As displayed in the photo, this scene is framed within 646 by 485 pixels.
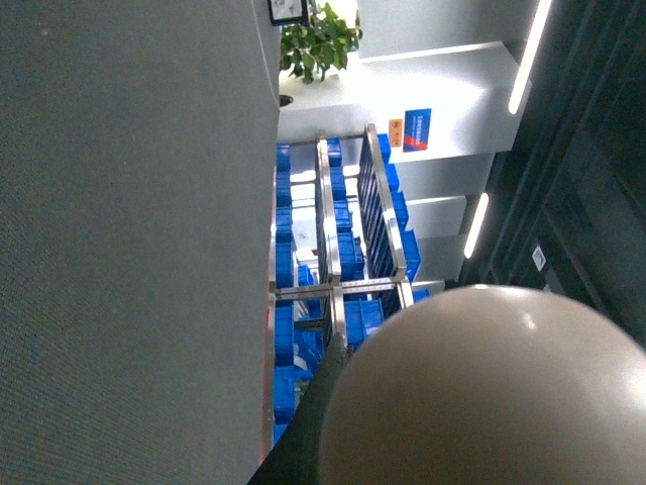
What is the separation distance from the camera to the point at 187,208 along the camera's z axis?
1.490 feet

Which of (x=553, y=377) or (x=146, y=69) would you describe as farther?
(x=146, y=69)

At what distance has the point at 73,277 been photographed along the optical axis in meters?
0.245

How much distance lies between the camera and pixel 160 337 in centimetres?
35.8

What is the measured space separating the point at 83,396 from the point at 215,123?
44.6 centimetres

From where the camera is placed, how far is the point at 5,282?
195 mm

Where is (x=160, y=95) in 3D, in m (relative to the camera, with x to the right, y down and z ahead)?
(-0.170, -0.155, 0.404)

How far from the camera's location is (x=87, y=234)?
10.31 inches

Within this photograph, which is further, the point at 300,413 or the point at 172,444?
the point at 172,444

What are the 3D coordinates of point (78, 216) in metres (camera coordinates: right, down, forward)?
(-0.159, -0.021, 0.254)

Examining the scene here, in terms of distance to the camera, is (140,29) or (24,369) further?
(140,29)

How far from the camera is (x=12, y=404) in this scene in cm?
19.5

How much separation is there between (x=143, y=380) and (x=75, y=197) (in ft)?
0.503

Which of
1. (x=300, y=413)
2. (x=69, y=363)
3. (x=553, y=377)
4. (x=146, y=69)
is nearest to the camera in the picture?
(x=553, y=377)

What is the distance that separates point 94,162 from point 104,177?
0.014 m

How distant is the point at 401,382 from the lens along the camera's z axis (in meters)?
0.074

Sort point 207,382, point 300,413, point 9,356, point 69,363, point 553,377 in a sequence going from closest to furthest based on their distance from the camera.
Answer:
1. point 553,377
2. point 300,413
3. point 9,356
4. point 69,363
5. point 207,382

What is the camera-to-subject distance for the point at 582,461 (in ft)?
0.203

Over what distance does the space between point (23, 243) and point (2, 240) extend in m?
0.013

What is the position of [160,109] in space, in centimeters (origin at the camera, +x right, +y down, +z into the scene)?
(-16.9, -14.0, 40.1)

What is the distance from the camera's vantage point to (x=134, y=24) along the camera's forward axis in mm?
356

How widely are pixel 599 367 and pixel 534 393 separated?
0.013 meters

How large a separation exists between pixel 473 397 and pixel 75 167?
27.5 centimetres
